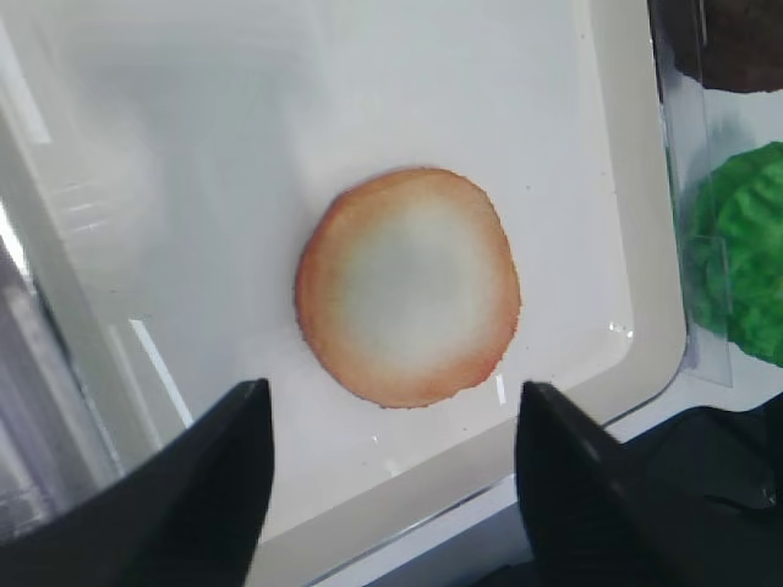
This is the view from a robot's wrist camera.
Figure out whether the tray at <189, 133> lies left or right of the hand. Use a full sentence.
Relative to the gripper, the tray at <189, 133> is on the left.

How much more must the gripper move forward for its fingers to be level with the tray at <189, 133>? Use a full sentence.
To be level with the tray at <189, 133>, the gripper must still advance 4.1in.

